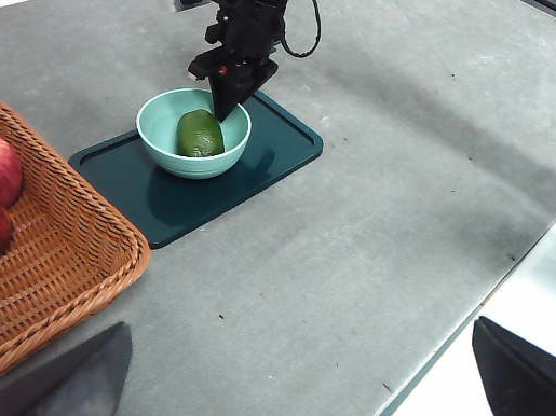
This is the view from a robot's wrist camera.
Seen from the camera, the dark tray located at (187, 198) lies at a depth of 21 in.
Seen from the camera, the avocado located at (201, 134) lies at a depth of 21 in.
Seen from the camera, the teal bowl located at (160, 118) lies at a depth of 22 in.
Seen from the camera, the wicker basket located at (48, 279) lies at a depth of 18 in.
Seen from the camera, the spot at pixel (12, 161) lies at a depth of 19 in.
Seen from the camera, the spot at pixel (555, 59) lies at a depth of 33 in.
